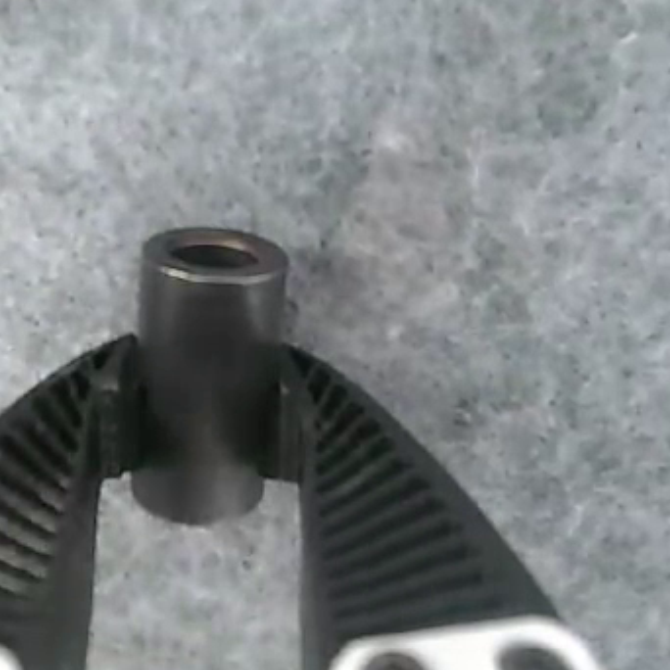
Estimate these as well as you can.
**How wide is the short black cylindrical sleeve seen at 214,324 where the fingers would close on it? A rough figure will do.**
2 cm.

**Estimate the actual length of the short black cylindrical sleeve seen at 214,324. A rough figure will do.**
4 cm.

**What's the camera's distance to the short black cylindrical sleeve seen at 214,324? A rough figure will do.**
11 cm.

